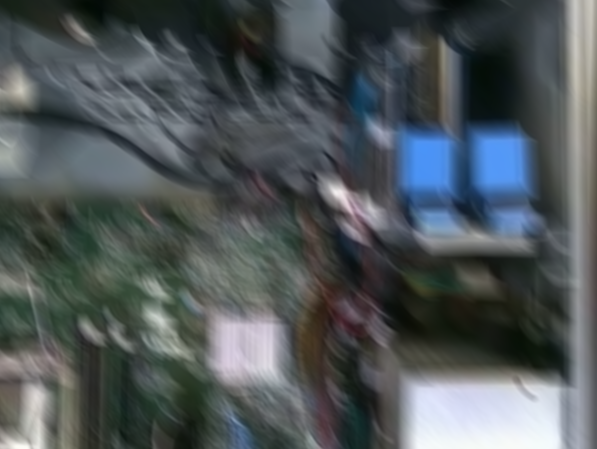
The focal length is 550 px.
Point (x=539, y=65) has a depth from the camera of 251 mm.
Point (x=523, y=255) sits 240 mm from the camera.
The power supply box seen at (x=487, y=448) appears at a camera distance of 200 mm.
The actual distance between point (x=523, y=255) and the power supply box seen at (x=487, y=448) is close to 87 mm.
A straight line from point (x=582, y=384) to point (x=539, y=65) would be 146 mm long.
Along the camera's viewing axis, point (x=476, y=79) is 348 mm out.
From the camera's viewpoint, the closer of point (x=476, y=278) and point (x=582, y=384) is point (x=582, y=384).
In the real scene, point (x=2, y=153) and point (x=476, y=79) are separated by 281 mm, point to point.
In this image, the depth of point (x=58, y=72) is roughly 300 mm.
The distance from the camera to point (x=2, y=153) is 298 mm.
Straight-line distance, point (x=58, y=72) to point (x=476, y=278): 244 mm.
